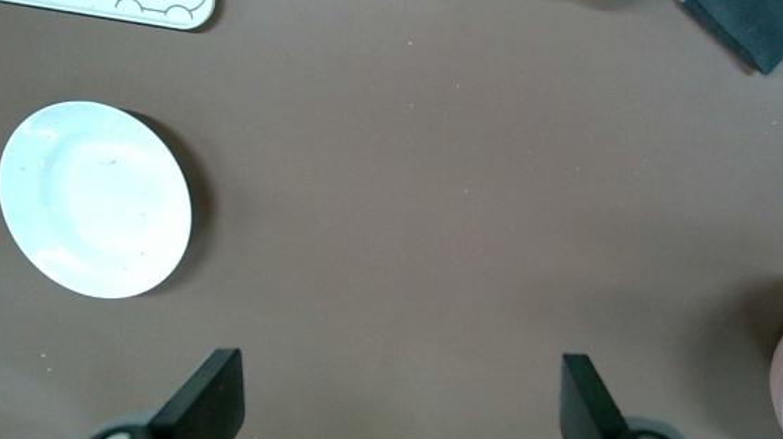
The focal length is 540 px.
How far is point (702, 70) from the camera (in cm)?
52.5
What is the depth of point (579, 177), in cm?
55.9
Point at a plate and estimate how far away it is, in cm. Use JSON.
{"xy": [92, 187], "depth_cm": 60.8}
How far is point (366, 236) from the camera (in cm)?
59.7
